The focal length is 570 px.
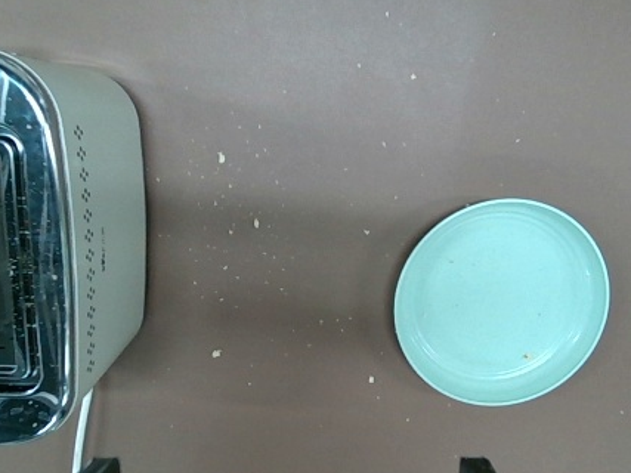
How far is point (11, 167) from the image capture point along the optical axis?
1.083 ft

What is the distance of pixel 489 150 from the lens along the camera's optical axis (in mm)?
511

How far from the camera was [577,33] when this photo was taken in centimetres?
49.2

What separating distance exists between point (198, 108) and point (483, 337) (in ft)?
1.104

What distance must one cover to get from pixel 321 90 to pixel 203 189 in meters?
0.136

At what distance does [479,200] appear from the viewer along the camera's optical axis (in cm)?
52.1

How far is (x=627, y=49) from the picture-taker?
0.495 meters

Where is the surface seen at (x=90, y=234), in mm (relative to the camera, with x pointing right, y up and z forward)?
(-147, 1, 378)

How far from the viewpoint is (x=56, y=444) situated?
56.7 cm

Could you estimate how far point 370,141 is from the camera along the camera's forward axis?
50.9cm

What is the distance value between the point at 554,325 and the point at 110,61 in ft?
1.538

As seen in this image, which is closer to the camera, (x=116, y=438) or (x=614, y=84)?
(x=614, y=84)

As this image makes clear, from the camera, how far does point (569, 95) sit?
50.2 centimetres

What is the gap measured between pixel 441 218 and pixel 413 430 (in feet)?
0.712

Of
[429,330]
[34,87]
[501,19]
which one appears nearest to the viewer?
[34,87]

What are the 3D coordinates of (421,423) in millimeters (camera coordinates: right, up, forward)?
(107, -187, 565)

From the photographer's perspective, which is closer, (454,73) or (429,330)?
(454,73)

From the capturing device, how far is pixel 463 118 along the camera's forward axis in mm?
506

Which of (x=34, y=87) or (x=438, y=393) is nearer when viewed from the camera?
(x=34, y=87)

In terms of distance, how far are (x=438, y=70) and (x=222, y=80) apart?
18.7 centimetres

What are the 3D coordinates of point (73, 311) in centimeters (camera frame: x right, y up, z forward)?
(-15.2, -4.7, 35.9)

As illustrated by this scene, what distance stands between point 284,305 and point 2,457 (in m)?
0.327

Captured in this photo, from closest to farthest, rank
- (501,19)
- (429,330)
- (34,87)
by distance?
(34,87)
(501,19)
(429,330)
